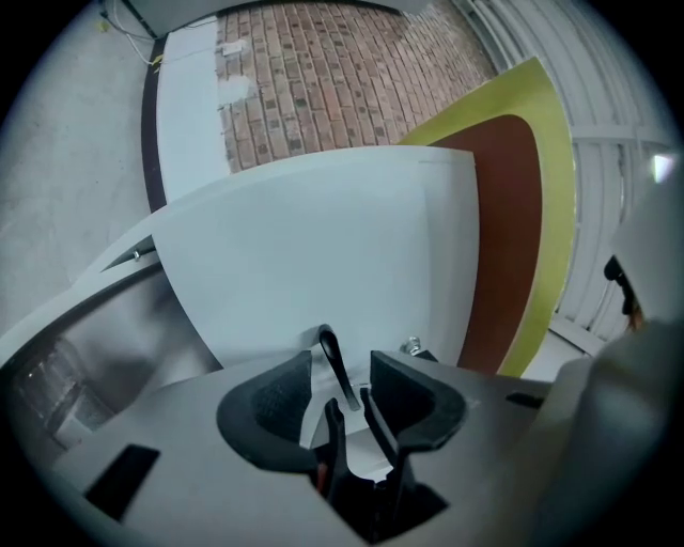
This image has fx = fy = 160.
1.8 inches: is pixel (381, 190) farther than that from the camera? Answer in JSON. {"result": true}
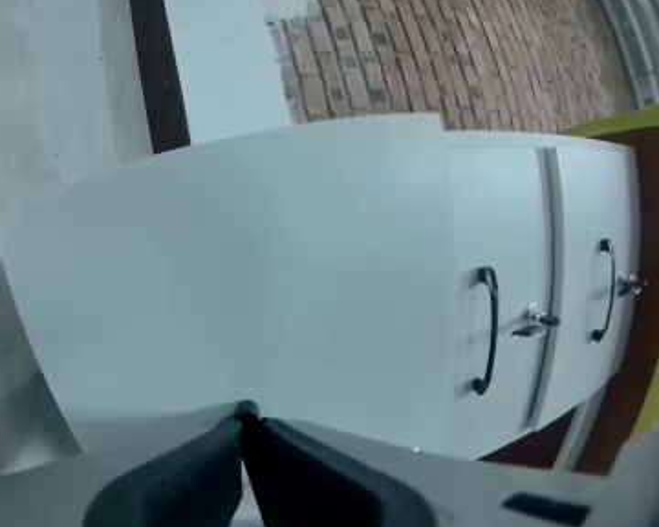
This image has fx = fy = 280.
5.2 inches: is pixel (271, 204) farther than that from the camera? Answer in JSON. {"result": false}
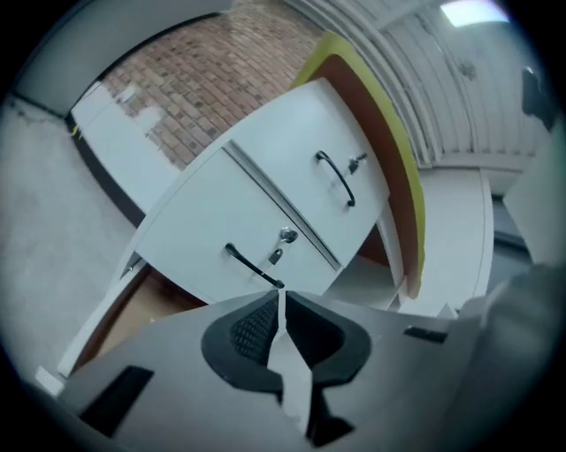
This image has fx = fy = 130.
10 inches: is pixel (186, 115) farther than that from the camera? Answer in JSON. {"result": true}
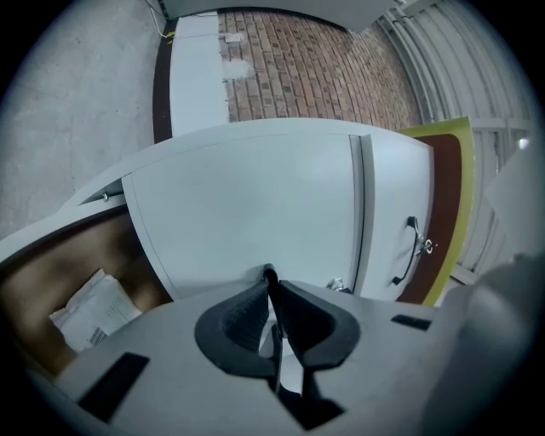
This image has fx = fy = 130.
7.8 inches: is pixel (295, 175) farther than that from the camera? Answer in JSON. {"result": false}
